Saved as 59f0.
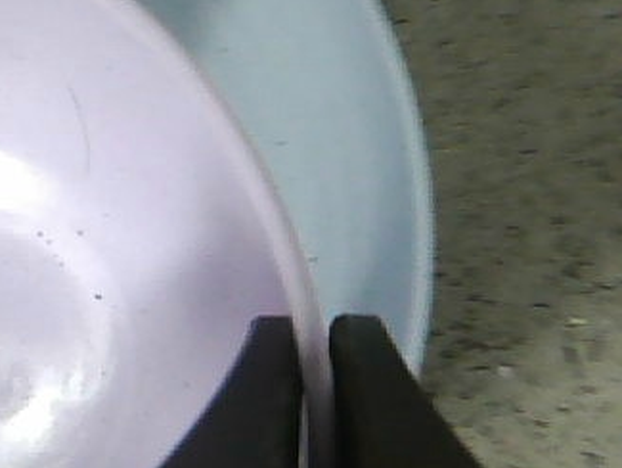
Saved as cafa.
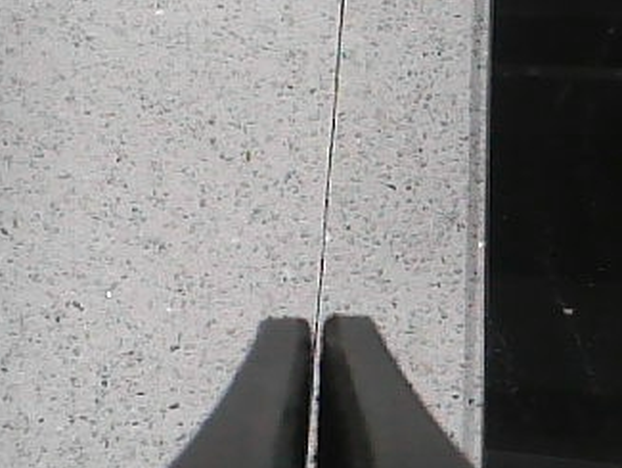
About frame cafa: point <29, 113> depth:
380 mm
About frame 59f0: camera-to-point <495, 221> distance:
224 mm
